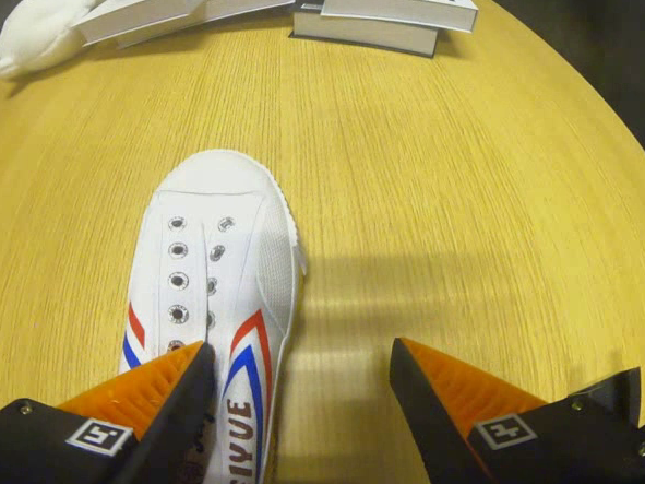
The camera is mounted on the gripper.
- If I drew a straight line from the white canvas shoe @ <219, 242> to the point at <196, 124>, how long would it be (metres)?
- about 0.160 m
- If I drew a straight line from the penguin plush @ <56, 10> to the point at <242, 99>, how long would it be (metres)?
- about 0.328 m
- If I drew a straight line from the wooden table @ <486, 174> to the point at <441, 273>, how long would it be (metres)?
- about 0.099 m
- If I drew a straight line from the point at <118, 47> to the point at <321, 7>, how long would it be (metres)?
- about 0.265 m
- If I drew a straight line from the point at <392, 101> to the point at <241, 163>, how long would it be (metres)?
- about 0.164 m
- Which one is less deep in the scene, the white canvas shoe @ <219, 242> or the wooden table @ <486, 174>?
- the white canvas shoe
